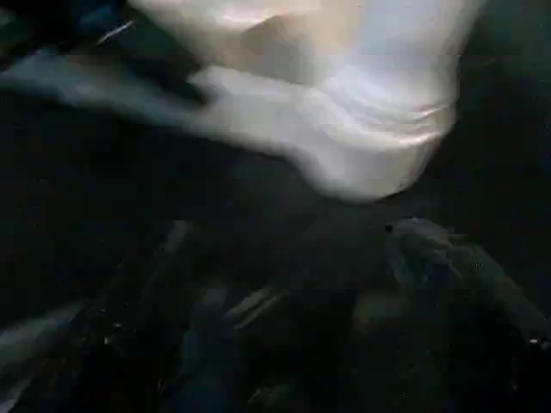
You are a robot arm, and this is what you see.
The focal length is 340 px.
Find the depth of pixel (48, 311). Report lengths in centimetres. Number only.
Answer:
15.6
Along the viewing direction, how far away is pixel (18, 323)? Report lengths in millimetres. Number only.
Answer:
151
